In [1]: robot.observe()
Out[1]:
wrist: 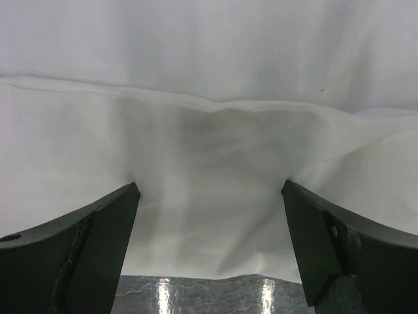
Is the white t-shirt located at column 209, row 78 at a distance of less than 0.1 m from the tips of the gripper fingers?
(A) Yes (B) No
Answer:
A
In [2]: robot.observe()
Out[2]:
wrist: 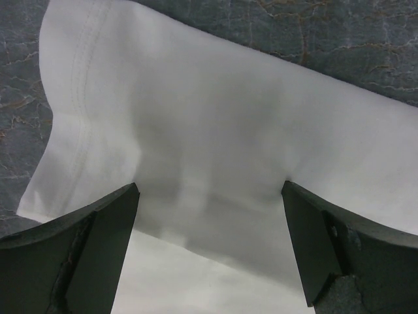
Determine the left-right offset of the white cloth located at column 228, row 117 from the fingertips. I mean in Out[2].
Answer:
0.011 m right
